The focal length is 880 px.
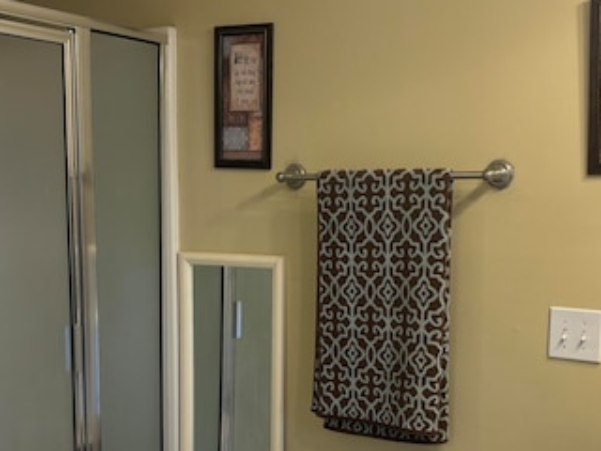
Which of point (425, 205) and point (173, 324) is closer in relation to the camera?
point (425, 205)

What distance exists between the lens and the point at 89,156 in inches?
92.0

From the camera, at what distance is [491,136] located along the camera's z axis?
82.2 inches

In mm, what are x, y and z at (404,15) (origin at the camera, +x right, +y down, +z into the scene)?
(254, -505, 2199)

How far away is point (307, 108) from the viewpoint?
235cm

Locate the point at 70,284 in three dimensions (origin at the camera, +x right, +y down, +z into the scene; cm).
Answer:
(-59, 15, 229)

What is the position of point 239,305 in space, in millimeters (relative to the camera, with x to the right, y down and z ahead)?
(-174, 229, 2521)

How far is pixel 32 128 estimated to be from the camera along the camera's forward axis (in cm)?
220

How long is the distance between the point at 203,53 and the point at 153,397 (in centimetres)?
98

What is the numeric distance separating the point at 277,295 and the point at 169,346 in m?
0.38

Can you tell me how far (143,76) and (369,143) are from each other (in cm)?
69

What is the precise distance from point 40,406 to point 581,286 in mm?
1355

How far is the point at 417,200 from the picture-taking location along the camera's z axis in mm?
2080

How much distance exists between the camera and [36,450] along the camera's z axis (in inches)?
87.2

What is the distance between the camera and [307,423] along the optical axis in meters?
2.39

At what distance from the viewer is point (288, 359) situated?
7.90 feet

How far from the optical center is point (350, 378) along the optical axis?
220 centimetres

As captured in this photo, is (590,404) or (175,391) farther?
(175,391)

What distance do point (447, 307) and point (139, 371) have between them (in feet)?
3.06

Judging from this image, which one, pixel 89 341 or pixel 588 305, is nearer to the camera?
pixel 588 305

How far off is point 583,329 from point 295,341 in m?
0.79
